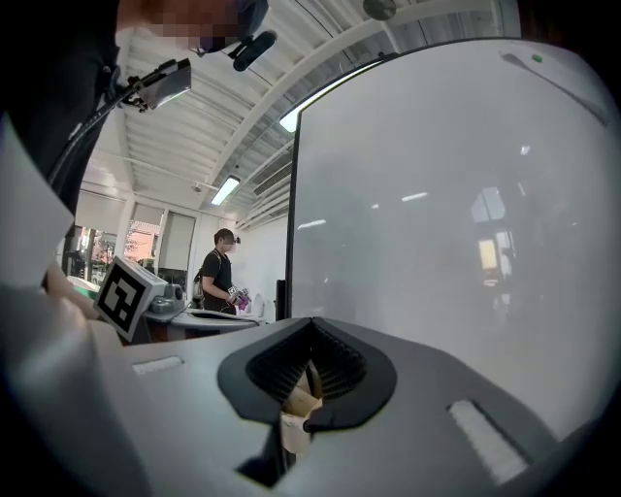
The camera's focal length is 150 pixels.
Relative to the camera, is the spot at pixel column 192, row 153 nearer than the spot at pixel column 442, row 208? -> no
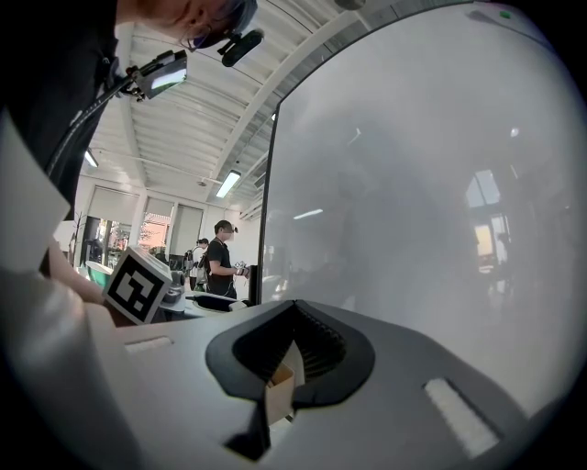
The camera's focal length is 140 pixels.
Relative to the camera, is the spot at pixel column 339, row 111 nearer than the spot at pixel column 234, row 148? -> yes
